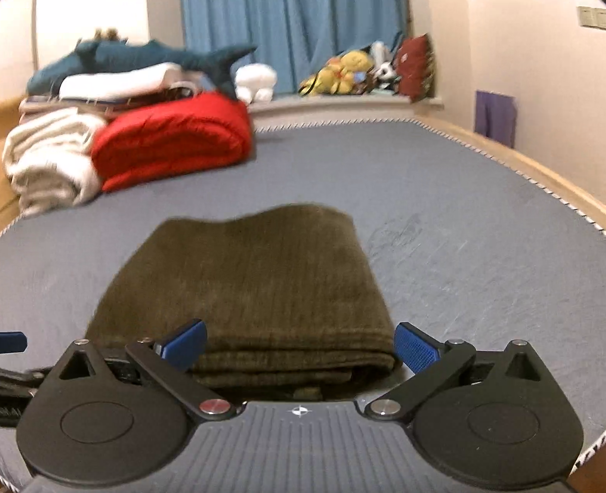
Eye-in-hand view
Q: From where this photo was taken, how far away is the point at (311, 55) (m)?
A: About 1.764 metres
Q: Can you tell how far the point at (477, 41) is from the camera (m)?
A: About 1.076 metres
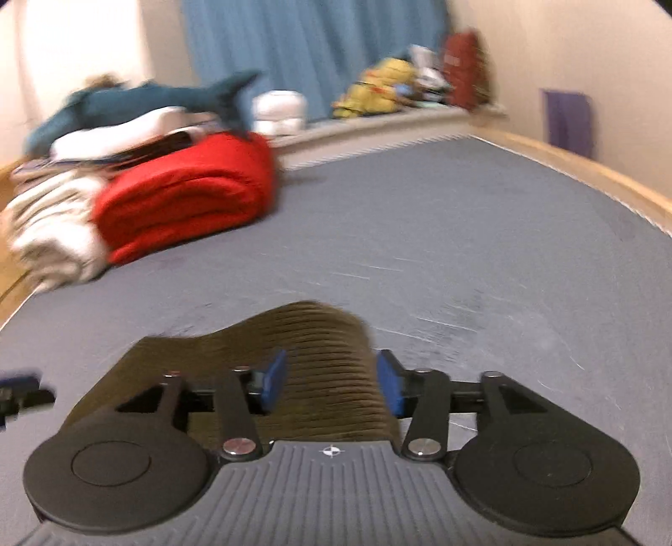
Q: From where this photo was taken, how far away is the point at (370, 294) (m)?
A: About 0.441 metres
Q: Can you tell how far the point at (84, 354) is from the camera (m)?
A: About 0.483 metres
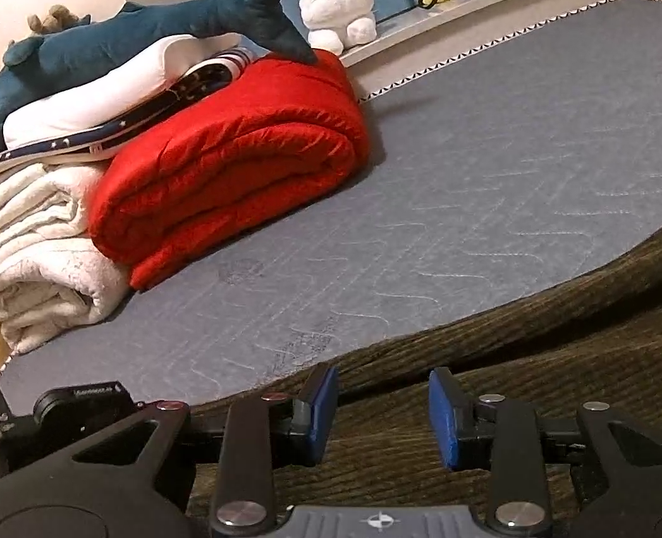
Q: From where this photo was taken, how far away is the point at (484, 57) (m)?
A: About 1.093 metres
Q: Can you tell how far the point at (383, 13) is from the camera (m)?
A: About 1.703 metres
